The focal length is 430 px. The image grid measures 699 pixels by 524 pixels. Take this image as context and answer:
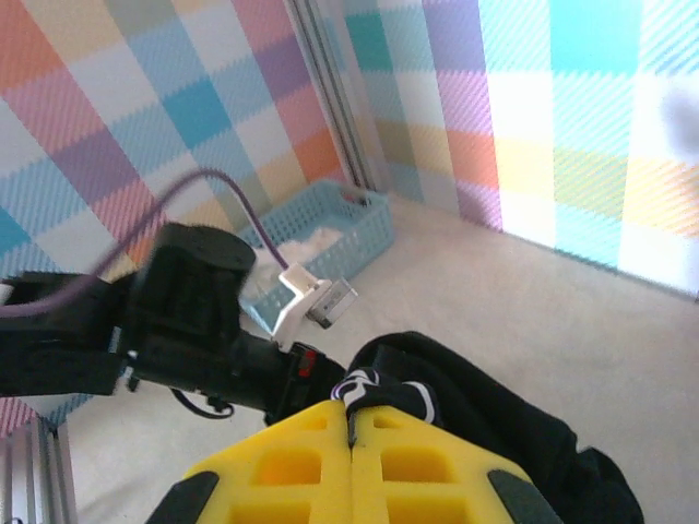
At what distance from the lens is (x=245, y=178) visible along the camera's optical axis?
77.5 cm

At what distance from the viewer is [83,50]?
0.573 m

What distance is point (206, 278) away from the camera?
285 mm

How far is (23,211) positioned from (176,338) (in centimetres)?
46.7

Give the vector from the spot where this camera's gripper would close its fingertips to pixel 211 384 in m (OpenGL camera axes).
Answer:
(-0.098, -0.053, -0.219)

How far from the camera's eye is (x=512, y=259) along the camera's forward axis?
62.9 centimetres

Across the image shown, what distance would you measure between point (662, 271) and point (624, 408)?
0.615 feet

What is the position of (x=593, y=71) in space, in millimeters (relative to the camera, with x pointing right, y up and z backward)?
(256, 197, -436)

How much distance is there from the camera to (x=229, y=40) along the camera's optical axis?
0.678m

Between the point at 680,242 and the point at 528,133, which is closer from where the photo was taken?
the point at 680,242

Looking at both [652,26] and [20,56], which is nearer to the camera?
[652,26]

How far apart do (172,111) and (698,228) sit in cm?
70.6

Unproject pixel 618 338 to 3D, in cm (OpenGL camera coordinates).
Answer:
(31.0, -8.5, -48.0)

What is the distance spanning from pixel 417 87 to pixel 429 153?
11.2cm

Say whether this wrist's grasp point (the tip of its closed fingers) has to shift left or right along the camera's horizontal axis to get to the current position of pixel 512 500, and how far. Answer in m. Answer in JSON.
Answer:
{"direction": "right", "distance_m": 0.021}

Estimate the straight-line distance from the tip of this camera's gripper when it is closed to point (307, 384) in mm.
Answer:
240

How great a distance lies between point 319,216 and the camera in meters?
0.866

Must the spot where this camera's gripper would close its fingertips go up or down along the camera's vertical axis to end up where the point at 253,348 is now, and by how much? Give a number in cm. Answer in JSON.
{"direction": "down", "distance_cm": 3.1}

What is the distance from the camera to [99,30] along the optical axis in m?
0.576

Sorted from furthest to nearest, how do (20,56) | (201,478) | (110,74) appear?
(110,74) > (20,56) > (201,478)

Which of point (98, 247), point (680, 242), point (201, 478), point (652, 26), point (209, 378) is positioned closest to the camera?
point (201, 478)

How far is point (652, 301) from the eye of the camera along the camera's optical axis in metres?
0.502

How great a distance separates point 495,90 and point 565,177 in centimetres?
14.2

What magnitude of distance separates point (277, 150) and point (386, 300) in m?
0.357

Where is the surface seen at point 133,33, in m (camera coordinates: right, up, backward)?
(-0.297, 0.325, -0.600)

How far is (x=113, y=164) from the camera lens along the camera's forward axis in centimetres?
64.1

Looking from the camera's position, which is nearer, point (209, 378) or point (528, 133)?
point (209, 378)
